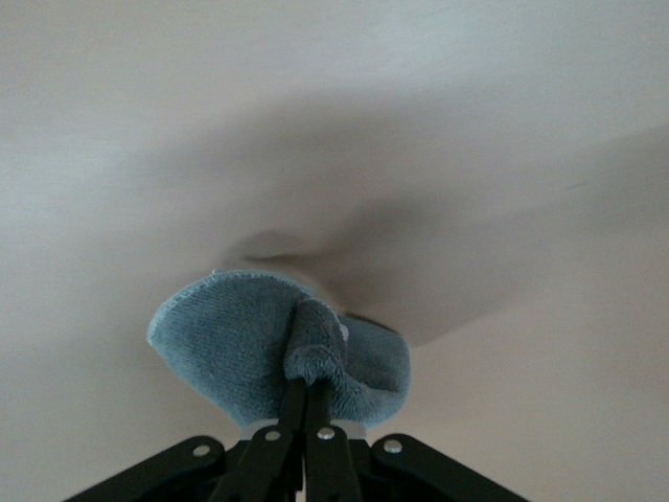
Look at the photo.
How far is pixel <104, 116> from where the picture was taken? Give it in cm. Roughly 26.3 centimetres.
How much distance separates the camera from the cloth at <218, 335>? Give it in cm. 18.0 centimetres.
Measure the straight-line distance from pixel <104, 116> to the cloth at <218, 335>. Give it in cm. Best guess: 18.1 centimetres.
